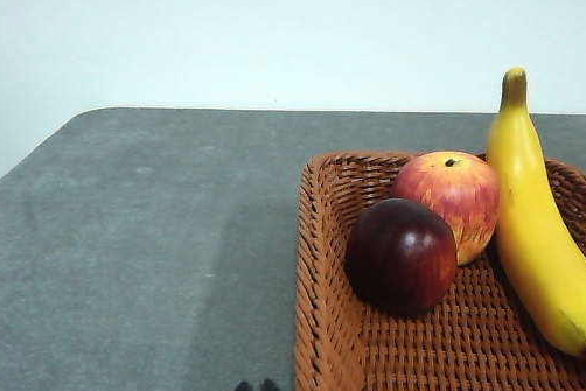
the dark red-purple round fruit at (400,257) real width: 0.06 m
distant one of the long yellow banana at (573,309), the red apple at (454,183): the red apple
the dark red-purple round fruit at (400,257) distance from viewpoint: 0.29 m
